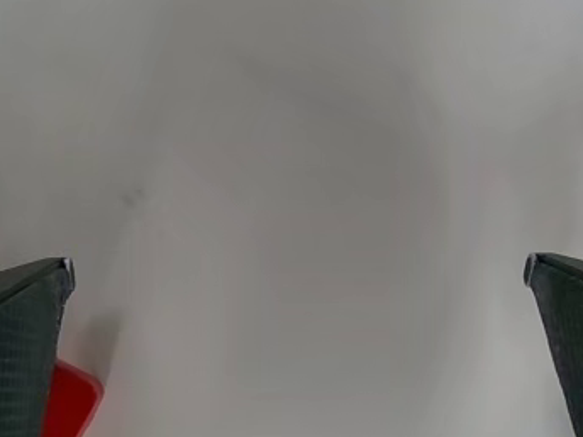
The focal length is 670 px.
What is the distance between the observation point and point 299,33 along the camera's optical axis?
135 mm

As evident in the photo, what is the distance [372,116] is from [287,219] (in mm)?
27

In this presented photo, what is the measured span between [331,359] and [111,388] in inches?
1.56

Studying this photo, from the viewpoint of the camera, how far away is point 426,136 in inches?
5.26

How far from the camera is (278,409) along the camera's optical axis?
0.120 metres

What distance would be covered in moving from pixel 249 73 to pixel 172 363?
5.8 cm

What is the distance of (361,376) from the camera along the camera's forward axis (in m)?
0.123

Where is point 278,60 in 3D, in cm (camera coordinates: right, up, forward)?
(-0.3, 3.1, 13.4)

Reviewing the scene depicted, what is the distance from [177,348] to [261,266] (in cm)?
2.1

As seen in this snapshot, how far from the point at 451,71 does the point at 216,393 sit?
0.257 ft

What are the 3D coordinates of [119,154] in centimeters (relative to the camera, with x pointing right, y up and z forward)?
(-3.3, 1.2, 12.6)

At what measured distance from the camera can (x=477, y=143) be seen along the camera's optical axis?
134 mm

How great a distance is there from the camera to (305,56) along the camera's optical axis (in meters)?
0.134

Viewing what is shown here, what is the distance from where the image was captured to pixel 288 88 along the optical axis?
13.3 centimetres

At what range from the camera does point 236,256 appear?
124mm

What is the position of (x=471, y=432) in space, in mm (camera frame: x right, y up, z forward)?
(33, -39, 123)

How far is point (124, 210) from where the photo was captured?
0.406ft
